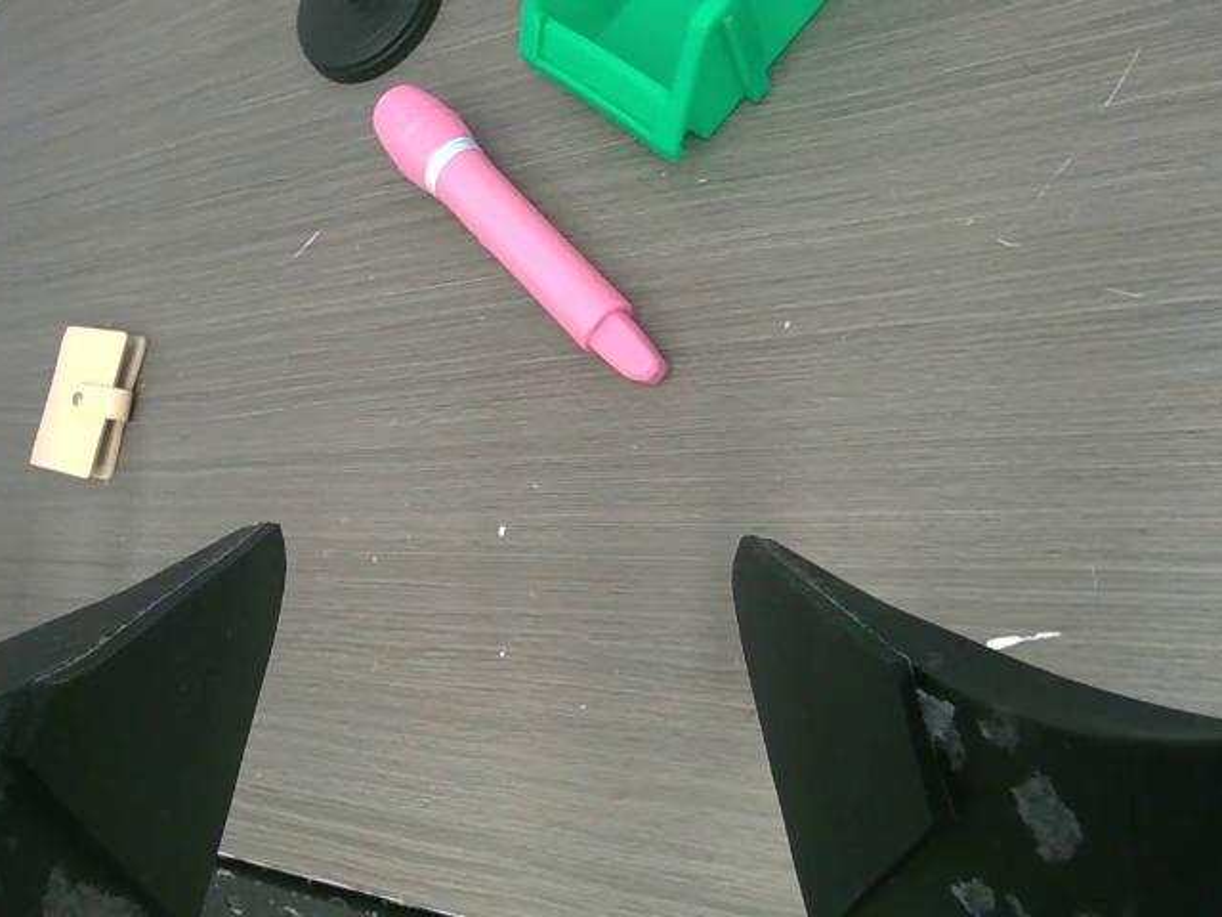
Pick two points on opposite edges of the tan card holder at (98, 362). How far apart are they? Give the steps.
Physical span ≈ 10.3 cm
Edge pixels: (69, 475), (108, 331)
Apparent span = √((108 − 69)² + (475 − 331)²) = 149 px
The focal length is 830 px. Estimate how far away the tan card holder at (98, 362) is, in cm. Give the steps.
Distance = focal length × physical span / apparent span = 830 × 10.3 / 149 = 57.4 cm
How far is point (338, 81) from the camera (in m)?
0.55
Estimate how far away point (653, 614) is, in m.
0.39
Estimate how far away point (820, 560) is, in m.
0.36
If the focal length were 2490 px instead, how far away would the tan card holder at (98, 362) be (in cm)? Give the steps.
Distance = focal length × physical span / apparent span = 2490 × 10.3 / 149 = 172.1 cm
